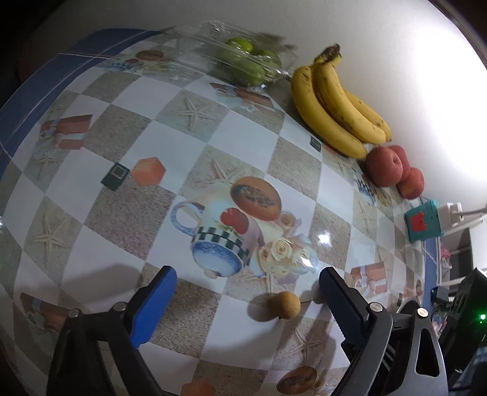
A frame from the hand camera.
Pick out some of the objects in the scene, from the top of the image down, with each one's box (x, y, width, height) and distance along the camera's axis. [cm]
1. green fruit: [252, 48, 30, 19]; 22.7 cm
2. green fruit: [231, 58, 35, 28]; 20.2 cm
3. yellow banana: [316, 62, 70, 82]; 20.2 cm
4. yellow banana: [291, 66, 76, 93]; 21.8 cm
5. yellow banana: [344, 89, 47, 52]; 23.3 cm
6. red peach: [365, 147, 38, 40]; 24.1 cm
7. round brown fruit: [230, 176, 52, 45]; 17.8 cm
8. round brown fruit: [270, 291, 31, 28]; 13.6 cm

